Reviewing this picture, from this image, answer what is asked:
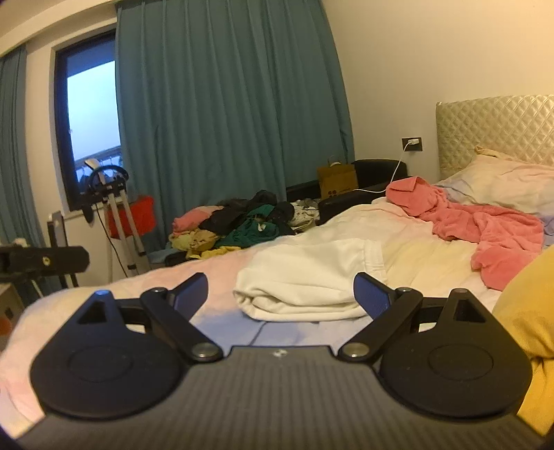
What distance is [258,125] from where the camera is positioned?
1764 millimetres

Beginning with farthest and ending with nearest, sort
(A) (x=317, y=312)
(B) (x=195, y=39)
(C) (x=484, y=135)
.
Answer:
1. (B) (x=195, y=39)
2. (C) (x=484, y=135)
3. (A) (x=317, y=312)

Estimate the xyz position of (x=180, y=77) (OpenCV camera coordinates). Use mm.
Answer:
(-726, -1043, 1541)

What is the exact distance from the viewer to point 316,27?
1.73 metres

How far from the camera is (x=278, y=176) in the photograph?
1.83 m

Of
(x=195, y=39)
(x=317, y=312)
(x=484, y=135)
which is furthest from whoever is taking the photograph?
(x=195, y=39)

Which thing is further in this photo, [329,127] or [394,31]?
[329,127]

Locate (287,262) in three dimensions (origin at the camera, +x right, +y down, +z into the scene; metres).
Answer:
(0.012, 0.088, 0.579)

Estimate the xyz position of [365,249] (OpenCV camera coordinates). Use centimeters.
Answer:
(16.8, 5.3, 50.5)

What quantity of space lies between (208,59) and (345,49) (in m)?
1.08

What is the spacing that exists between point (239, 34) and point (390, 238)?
5.991ft

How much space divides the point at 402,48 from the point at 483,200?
1150 millimetres

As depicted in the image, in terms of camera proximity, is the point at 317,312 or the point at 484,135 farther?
the point at 484,135

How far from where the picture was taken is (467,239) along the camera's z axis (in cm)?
64.6

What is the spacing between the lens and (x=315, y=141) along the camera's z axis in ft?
6.24

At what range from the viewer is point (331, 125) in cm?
192.7

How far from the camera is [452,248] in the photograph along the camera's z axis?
624mm

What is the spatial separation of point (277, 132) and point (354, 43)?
980 millimetres

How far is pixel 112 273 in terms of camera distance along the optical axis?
1.59 metres

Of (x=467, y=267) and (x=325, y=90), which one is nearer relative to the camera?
(x=467, y=267)

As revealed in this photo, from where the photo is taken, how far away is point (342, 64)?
5.946 ft

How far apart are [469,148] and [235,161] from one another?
4.863 feet

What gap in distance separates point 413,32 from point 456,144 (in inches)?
30.61
